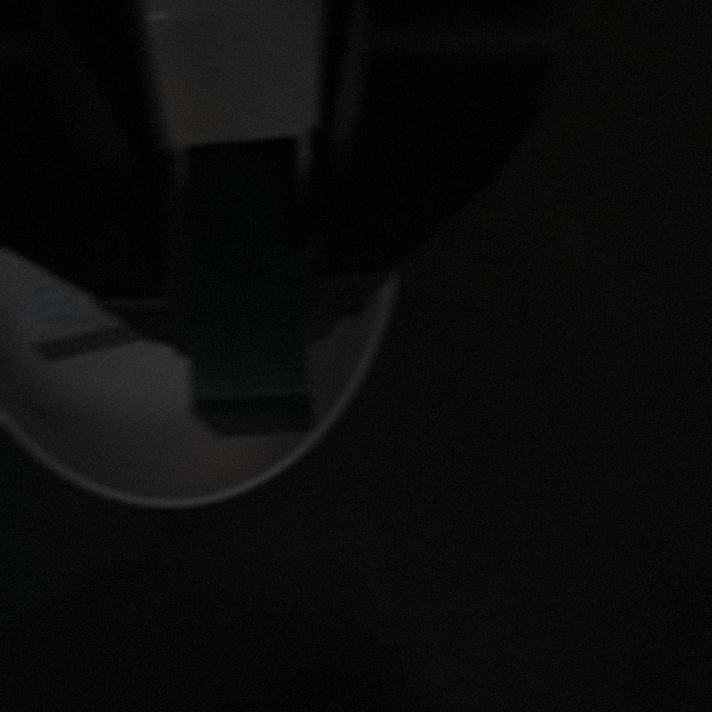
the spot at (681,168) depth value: 9.8in
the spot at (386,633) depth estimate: 8.6in
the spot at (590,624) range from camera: 9.1in
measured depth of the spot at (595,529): 9.2in
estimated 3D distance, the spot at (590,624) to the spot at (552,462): 1.5in
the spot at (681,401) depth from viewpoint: 9.6in
